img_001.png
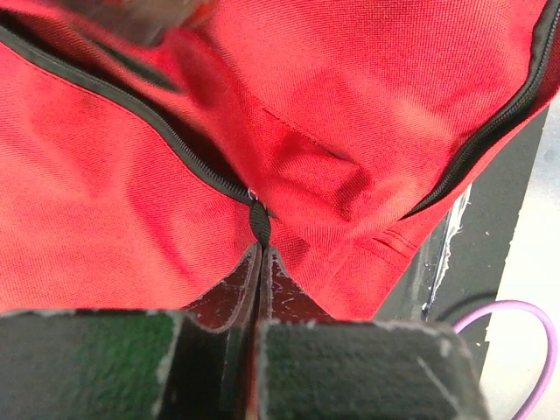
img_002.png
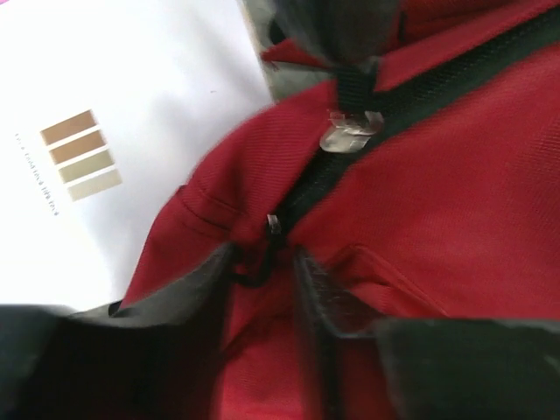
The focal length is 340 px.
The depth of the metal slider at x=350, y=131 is 109 mm.
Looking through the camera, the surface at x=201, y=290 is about 98 mm away.
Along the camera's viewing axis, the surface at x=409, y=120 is 111 mm out.
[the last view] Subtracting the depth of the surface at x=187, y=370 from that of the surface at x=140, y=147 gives 85 mm.
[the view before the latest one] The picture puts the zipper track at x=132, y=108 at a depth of 173 mm.
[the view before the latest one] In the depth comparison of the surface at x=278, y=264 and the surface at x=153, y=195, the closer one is the surface at x=278, y=264.
